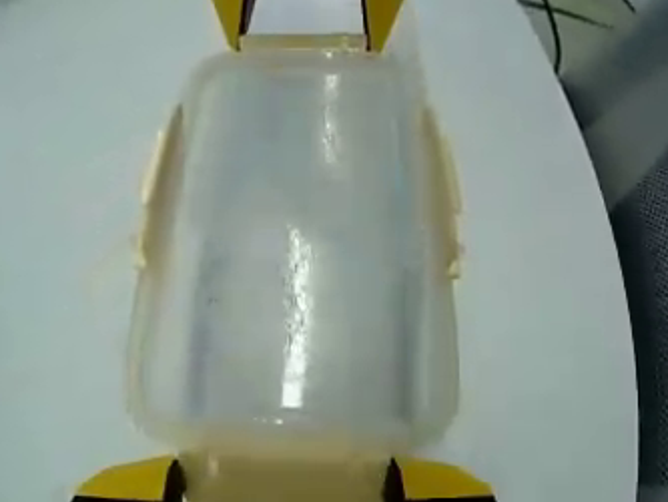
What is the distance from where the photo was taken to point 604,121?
0.290 metres

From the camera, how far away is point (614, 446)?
7.37 inches

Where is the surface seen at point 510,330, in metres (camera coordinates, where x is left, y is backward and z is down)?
(-0.098, -0.218, 0.043)

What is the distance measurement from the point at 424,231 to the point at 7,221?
0.280 metres

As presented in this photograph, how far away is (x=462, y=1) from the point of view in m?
0.359

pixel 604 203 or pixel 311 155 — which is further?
pixel 604 203

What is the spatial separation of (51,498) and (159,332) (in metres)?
0.123

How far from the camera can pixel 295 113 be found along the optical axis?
237 mm

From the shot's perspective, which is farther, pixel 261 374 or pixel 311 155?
pixel 311 155

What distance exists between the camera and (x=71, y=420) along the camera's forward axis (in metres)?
0.186

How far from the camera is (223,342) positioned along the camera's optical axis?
0.617 ft

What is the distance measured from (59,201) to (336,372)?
0.216 meters

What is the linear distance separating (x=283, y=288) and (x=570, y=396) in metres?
0.169

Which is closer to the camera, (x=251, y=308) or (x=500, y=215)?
(x=251, y=308)

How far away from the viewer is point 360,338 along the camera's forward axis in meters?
0.194

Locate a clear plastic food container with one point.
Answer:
[285, 258]

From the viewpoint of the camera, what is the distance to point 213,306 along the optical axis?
19.4 cm

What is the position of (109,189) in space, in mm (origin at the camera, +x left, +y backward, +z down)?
(146, -249, -41)
